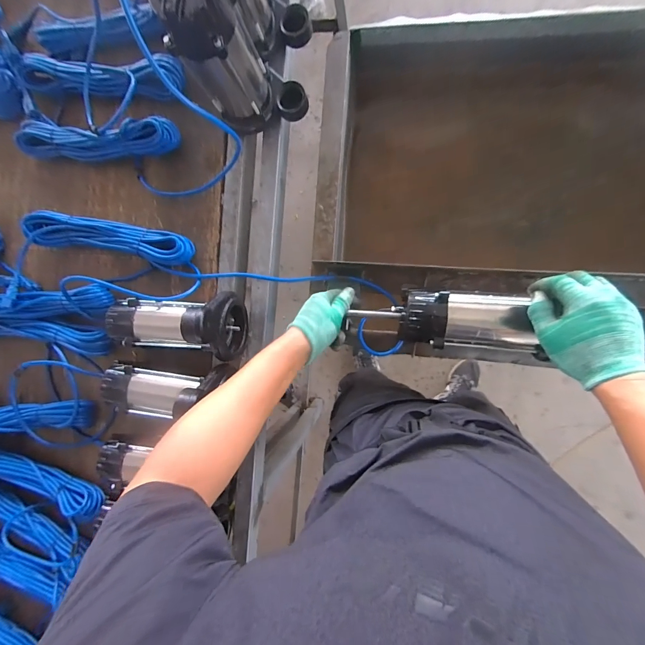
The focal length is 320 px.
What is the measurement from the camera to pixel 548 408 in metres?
1.217

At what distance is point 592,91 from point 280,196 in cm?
60.5

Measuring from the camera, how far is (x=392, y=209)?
795 millimetres

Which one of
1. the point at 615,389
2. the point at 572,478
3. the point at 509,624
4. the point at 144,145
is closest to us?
the point at 509,624

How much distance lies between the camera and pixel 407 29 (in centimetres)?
56.4

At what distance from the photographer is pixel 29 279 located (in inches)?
26.53

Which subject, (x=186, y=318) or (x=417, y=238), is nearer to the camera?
(x=186, y=318)

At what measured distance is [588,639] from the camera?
171 mm

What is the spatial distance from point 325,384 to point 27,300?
40.56 inches

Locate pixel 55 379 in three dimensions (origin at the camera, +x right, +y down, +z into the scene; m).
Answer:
(-0.569, 0.121, 0.681)

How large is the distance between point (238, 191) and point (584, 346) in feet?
1.946

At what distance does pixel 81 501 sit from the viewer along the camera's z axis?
622 mm

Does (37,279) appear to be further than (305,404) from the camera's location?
No

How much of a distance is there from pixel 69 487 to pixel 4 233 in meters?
0.551

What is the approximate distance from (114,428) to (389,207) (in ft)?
2.542

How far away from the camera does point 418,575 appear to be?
19.5cm

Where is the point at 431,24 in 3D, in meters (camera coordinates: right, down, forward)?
(0.189, -0.517, 0.554)

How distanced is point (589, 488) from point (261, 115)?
151.6 centimetres

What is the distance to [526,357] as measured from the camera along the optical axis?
526mm

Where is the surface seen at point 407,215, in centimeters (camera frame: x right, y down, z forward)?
(21.0, -26.4, 78.6)

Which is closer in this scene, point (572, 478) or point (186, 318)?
point (186, 318)

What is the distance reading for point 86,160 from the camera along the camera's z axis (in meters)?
0.640

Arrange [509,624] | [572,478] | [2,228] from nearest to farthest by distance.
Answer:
[509,624] < [2,228] < [572,478]
